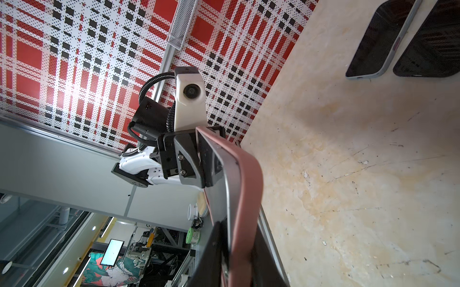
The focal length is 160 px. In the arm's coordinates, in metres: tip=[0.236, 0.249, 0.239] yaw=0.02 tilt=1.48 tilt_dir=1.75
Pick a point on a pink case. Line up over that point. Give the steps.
Pink case: at (240, 270)
Where the gripper would land: (231, 232)
Error right in the image ~ 0.015 m
Error up in the image ~ -0.021 m
Image right, in the arm's axes = (cos(yaw), sin(yaw)) = (cos(0.02), sin(0.02)) = (1.000, 0.020)
Image up, in the arm's axes = (-sin(yaw), cos(yaw)) = (-0.020, 1.000)
Move = error right * image right + error up * image up = 0.015 * (1.000, 0.020) + (-0.021) * (-0.020, 1.000) = (0.015, -0.021) m
Target = tip + move = (0.236, 0.249) + (0.015, -0.021) = (0.251, 0.228) m
Length of the move = sqrt(0.015**2 + (-0.021)**2) = 0.026 m
Lined up before the move (within 0.02 m)? 0.026 >= 0.02, so no
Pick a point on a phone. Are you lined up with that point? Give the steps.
Phone: at (393, 15)
Where the gripper would land: (231, 232)
Error right in the image ~ 0.229 m
Error up in the image ~ 0.314 m
Image right, in the arm's axes = (cos(yaw), sin(yaw)) = (cos(0.02), sin(0.02)) = (1.000, 0.020)
Image up, in the arm's axes = (-sin(yaw), cos(yaw)) = (-0.020, 1.000)
Move = error right * image right + error up * image up = 0.229 * (1.000, 0.020) + 0.314 * (-0.020, 1.000) = (0.223, 0.319) m
Target = tip + move = (0.236, 0.249) + (0.223, 0.319) = (0.459, 0.568) m
Length of the move = sqrt(0.223**2 + 0.319**2) = 0.389 m
Lined up (within 0.02 m)? 0.389 >= 0.02, so no
